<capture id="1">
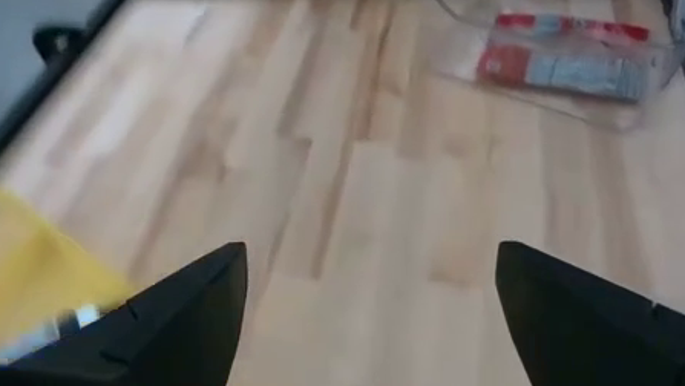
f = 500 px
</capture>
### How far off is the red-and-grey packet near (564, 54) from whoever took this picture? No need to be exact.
20 inches

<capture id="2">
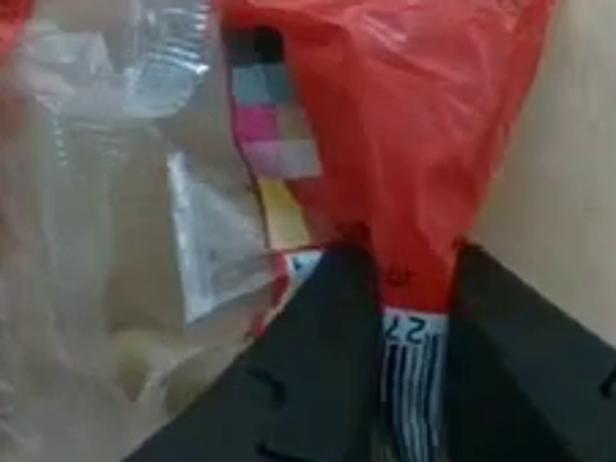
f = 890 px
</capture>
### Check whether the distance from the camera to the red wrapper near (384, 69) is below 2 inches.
No

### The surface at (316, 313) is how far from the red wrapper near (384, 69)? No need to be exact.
1 inch

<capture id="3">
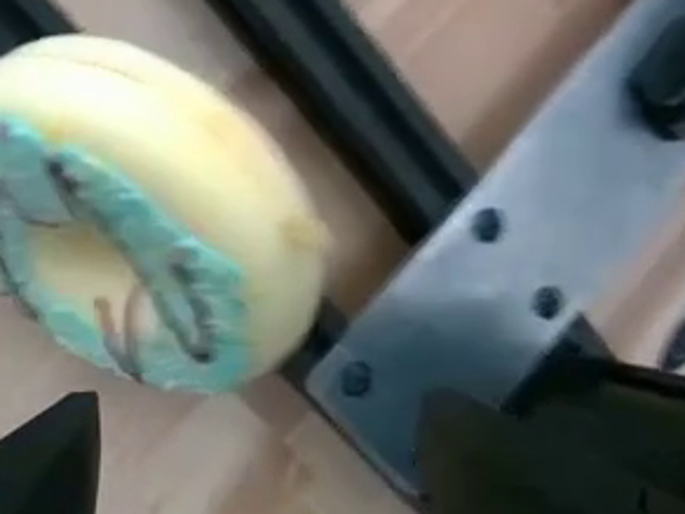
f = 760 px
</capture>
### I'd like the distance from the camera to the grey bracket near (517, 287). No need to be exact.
9 inches

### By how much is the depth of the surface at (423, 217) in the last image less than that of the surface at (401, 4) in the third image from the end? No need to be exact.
17 inches

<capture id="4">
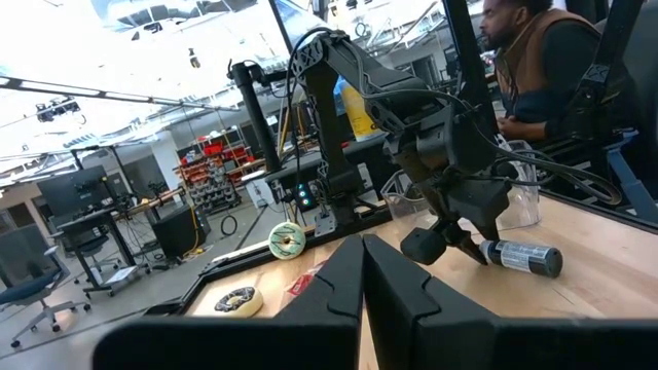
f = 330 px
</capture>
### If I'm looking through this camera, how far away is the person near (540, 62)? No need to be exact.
39 inches

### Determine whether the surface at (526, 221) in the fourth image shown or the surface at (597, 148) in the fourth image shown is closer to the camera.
The surface at (526, 221) in the fourth image shown

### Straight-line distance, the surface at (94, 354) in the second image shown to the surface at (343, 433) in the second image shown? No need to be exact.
2 inches

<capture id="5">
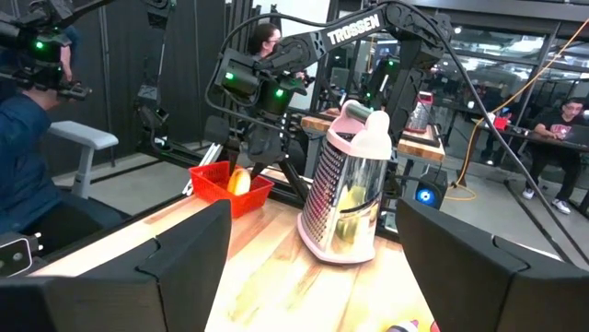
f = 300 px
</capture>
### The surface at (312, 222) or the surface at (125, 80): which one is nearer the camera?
The surface at (312, 222)

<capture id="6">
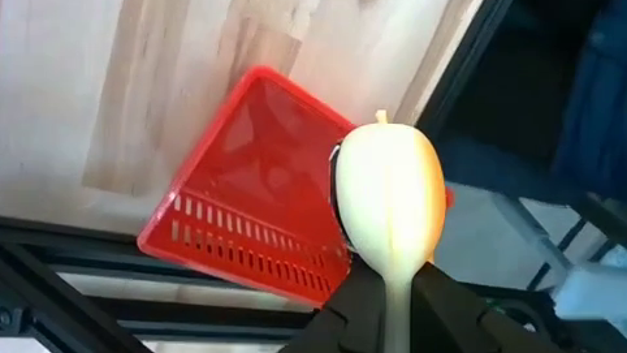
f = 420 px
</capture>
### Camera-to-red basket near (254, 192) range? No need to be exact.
11 inches

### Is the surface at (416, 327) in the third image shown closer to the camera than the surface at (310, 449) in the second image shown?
No

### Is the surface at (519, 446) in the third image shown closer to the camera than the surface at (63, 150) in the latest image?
Yes

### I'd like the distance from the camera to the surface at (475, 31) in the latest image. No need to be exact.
11 inches

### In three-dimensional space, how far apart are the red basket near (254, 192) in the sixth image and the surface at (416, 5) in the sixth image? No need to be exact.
6 inches

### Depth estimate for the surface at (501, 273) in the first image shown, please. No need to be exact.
4 inches

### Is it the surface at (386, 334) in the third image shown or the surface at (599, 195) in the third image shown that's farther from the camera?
The surface at (599, 195) in the third image shown

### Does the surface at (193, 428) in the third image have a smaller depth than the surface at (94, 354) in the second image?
No

